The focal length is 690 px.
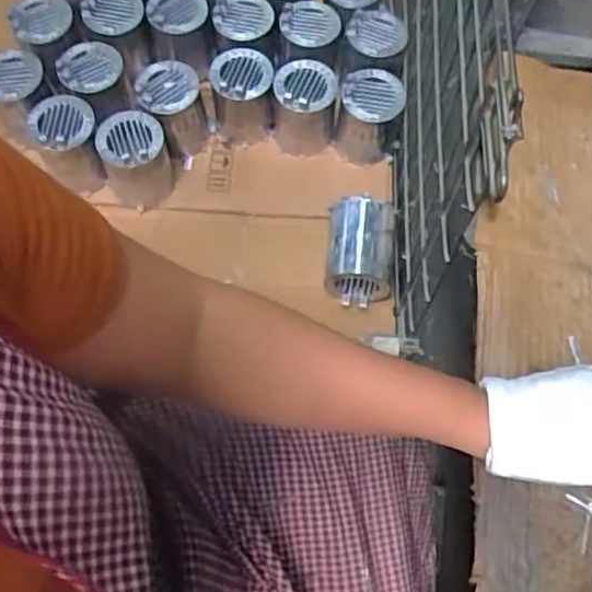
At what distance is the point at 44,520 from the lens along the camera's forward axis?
0.945 feet

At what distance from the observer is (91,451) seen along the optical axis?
31.6 cm

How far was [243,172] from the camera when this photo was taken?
1021mm

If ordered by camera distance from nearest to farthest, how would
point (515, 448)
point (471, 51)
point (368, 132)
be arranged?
point (515, 448)
point (471, 51)
point (368, 132)

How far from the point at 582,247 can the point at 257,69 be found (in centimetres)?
57.2

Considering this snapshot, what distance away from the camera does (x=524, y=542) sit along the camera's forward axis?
1.488 ft

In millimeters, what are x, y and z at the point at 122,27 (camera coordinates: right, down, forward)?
(-246, -380, 968)

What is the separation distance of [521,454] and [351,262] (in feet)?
1.537

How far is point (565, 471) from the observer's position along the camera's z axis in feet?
1.371

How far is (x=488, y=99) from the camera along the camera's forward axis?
1.686 feet

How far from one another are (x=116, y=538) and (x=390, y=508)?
15.74 inches

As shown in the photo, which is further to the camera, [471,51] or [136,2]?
[136,2]

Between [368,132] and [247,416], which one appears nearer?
[247,416]

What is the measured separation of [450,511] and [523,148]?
0.748 meters

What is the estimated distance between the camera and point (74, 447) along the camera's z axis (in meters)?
0.307

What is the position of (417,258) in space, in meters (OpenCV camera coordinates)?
(0.142, -0.044, 0.800)

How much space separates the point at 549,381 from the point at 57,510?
0.308 meters

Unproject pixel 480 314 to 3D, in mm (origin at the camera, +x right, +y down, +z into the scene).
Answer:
(140, 14, 519)

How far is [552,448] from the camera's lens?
16.69 inches

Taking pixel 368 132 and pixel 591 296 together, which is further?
pixel 368 132

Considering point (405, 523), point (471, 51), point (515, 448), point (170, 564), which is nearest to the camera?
point (515, 448)

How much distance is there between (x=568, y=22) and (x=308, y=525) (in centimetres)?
52.6

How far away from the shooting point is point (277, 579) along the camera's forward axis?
0.568 metres
